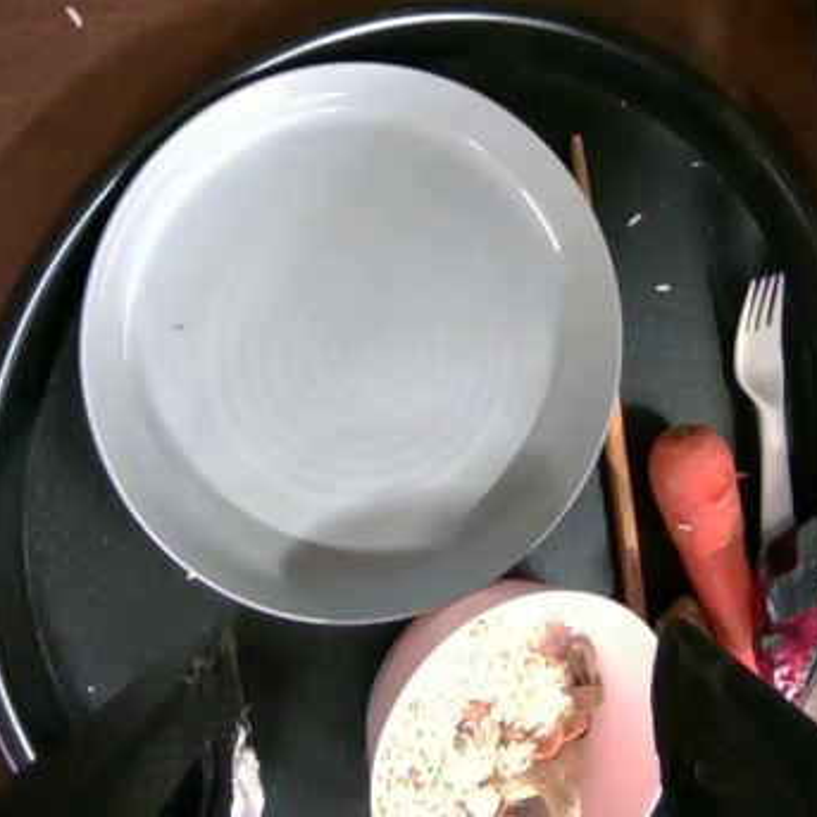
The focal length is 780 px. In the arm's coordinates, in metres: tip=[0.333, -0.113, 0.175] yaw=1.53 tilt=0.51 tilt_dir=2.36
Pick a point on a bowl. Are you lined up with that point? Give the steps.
Bowl: at (351, 308)
Spot straight below the gripper: (259, 443)
Offset right in the picture ≈ 0.032 m
Offset up in the picture ≈ 0.046 m
Picture right, in the arm's axes = (cos(yaw), sin(yaw)) = (cos(1.53), sin(1.53)) = (0.041, 0.999)
Picture up, in the arm's axes = (-sin(yaw), cos(yaw)) = (-0.999, 0.041)
Move = offset right · picture right + offset up · picture up = 0.032 · (0.041, 0.999) + 0.046 · (-0.999, 0.041) = (-0.045, 0.034) m
Target = tip + move = (0.333, -0.113) + (-0.045, 0.034) = (0.288, -0.079) m
Distance to move = √((-0.045)² + 0.034²) = 0.056 m
Lined up (within 0.02 m)? 0.056 ≥ 0.02, so no
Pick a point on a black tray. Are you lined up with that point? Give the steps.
Black tray: at (77, 601)
Spot straight below the gripper: (259, 443)
Offset right in the picture ≈ -0.058 m
Offset up in the picture ≈ -0.049 m
Picture right, in the arm's axes = (cos(yaw), sin(yaw)) = (cos(1.53), sin(1.53)) = (0.041, 0.999)
Picture up, in the arm's axes = (-sin(yaw), cos(yaw)) = (-0.999, 0.041)
Move = offset right · picture right + offset up · picture up = -0.058 · (0.041, 0.999) + (-0.049) · (-0.999, 0.041) = (0.047, -0.060) m
Target = tip + move = (0.333, -0.113) + (0.047, -0.060) = (0.380, -0.173) m
Distance to move = √(0.047² + (-0.060)²) = 0.076 m
Lined up (within 0.02 m)? 0.076 ≥ 0.02, so no
